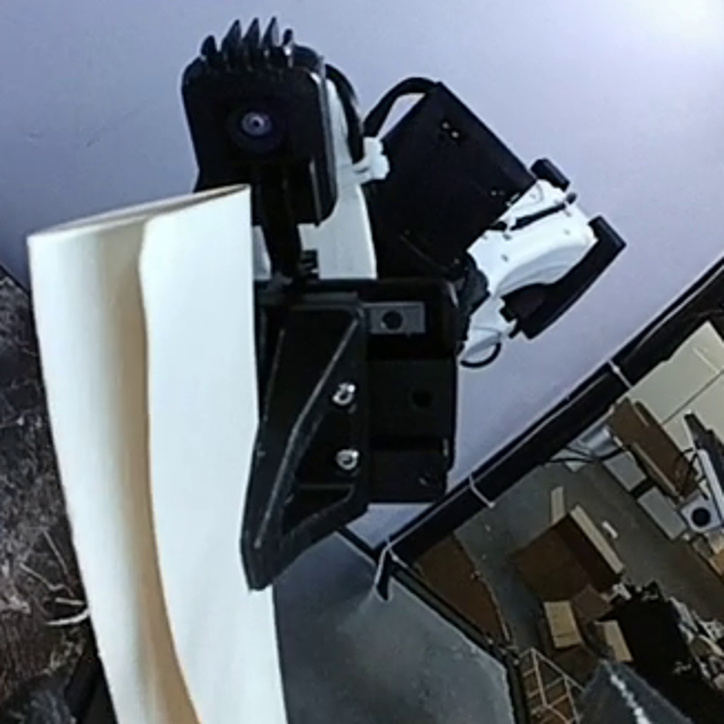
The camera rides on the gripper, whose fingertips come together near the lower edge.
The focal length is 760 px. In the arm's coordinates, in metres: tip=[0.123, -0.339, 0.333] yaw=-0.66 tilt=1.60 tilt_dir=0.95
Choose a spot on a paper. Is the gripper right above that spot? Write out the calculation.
Paper: pixel (149, 583)
Where the gripper would land: below the picture
Offset right in the picture ~ -0.026 m
Offset up in the picture ~ 0.011 m
Picture right, in the arm's axes = (cos(yaw), sin(yaw)) = (cos(-0.66), sin(-0.66)) = (0.790, -0.613)
Picture up, in the arm's axes = (-sin(yaw), cos(yaw)) = (0.613, 0.790)
Move = offset right * picture right + offset up * picture up = -0.026 * (0.790, -0.613) + 0.011 * (0.613, 0.790) = (-0.014, 0.025) m
Goal = tip + move = (0.123, -0.339) + (-0.014, 0.025) = (0.109, -0.314) m
Distance to move = sqrt((-0.014)**2 + 0.025**2) = 0.029 m
Lined up (within 0.02 m)? 0.029 >= 0.02, so no
